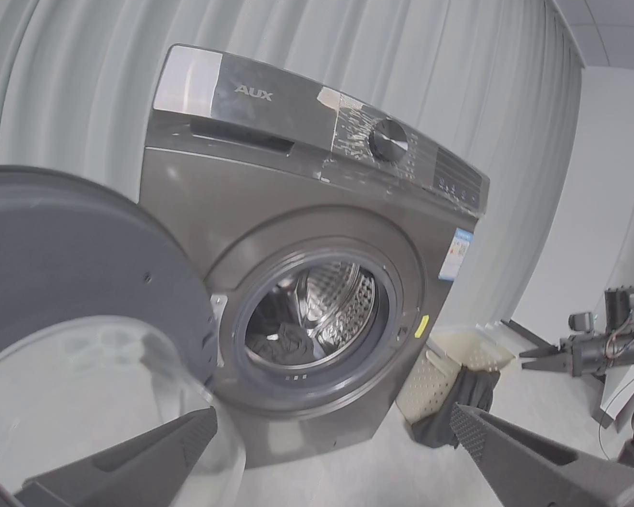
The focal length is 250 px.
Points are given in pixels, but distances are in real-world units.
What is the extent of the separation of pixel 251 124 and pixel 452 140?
1129mm

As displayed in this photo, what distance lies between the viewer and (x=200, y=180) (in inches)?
10.95

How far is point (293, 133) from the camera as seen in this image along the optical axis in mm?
288

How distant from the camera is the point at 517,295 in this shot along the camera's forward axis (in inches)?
76.49

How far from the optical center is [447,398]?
0.619m

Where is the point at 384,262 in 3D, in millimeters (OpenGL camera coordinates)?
(119, -15, -431)

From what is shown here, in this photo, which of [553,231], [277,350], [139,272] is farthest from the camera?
[553,231]

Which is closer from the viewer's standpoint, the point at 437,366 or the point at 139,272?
the point at 139,272

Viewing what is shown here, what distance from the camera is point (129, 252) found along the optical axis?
149 millimetres

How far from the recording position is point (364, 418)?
589mm

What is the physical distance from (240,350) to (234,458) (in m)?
0.187

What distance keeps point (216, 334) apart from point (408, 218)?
0.347 metres

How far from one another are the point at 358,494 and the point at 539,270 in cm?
246.6

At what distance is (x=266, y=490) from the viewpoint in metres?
0.460

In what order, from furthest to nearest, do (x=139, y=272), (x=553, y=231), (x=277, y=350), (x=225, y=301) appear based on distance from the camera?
(x=553, y=231)
(x=277, y=350)
(x=225, y=301)
(x=139, y=272)

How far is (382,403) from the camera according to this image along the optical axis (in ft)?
1.951

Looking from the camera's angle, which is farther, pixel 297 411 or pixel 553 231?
pixel 553 231

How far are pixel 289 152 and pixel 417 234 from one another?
264mm

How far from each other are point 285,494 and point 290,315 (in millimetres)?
510

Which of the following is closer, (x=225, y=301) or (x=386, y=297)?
(x=225, y=301)

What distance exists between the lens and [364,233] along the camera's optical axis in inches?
15.64

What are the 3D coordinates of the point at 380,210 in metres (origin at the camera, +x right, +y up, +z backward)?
(0.098, 0.068, -0.382)

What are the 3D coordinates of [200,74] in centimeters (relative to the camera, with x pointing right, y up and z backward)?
(-12.9, 20.2, -23.4)
